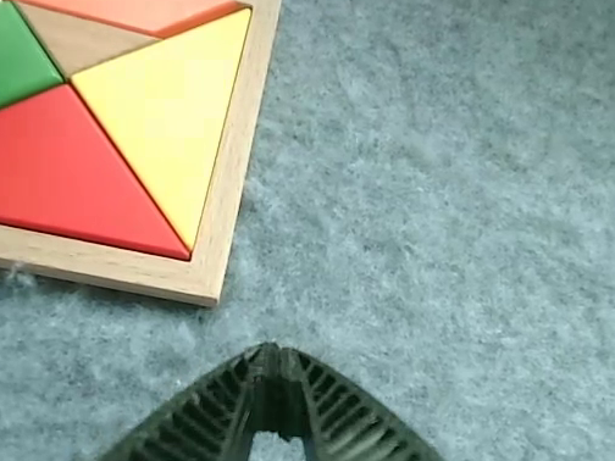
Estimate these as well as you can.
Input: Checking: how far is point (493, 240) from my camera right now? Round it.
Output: approx. 19 cm
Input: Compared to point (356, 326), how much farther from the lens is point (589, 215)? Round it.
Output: approx. 4 cm
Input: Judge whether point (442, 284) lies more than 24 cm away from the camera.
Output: no
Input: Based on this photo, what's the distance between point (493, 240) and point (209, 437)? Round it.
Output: approx. 14 cm
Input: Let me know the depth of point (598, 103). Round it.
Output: approx. 23 cm
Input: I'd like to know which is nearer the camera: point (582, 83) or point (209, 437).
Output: point (209, 437)
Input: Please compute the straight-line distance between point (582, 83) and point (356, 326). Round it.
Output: approx. 15 cm
